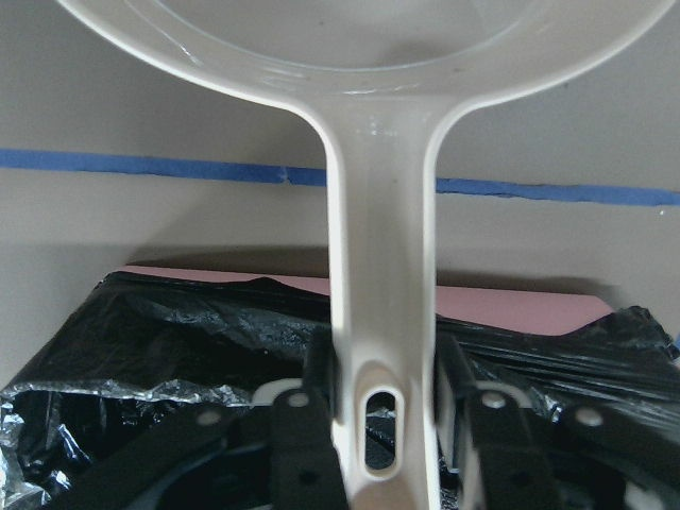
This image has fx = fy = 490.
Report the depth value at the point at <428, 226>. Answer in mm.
137 mm

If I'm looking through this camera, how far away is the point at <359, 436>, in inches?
5.6 in

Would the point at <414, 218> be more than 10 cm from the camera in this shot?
yes

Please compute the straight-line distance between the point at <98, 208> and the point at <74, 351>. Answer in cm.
8.3 cm

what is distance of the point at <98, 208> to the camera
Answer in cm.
24.7 cm

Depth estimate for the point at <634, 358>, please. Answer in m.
0.236 m

